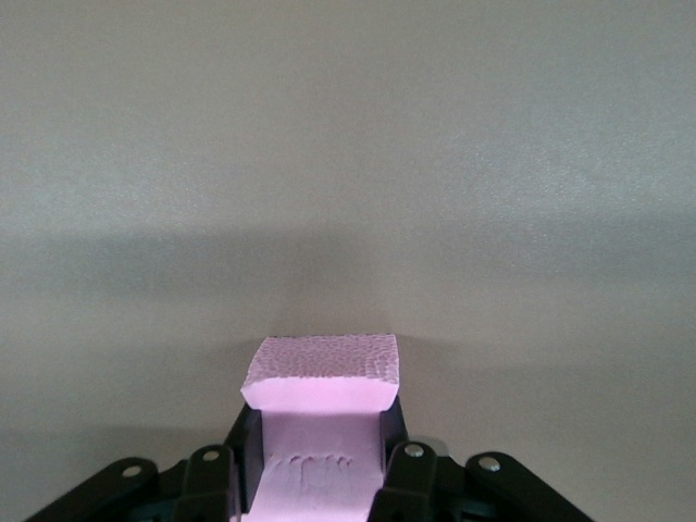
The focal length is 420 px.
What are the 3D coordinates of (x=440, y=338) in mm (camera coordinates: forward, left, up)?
(196, -42, -35)

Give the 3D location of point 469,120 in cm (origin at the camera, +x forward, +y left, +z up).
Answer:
(18.5, -5.2, 6.3)

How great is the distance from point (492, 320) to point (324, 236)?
0.086m

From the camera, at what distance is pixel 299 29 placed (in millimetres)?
185

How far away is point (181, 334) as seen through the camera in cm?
20.2

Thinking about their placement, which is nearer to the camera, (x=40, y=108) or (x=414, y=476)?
(x=414, y=476)

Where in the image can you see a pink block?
(321, 375)

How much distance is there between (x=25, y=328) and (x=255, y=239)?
12.4 cm

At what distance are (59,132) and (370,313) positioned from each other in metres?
0.168

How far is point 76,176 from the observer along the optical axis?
196 millimetres

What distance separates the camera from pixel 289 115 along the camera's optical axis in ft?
0.620

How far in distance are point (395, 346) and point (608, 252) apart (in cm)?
10.6

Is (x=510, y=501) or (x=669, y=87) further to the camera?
(x=669, y=87)

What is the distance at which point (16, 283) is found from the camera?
0.666ft

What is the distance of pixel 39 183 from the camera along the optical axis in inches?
7.78

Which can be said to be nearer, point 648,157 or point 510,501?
point 510,501

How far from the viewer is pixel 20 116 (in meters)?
0.195

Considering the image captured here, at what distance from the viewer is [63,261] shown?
20.1 centimetres
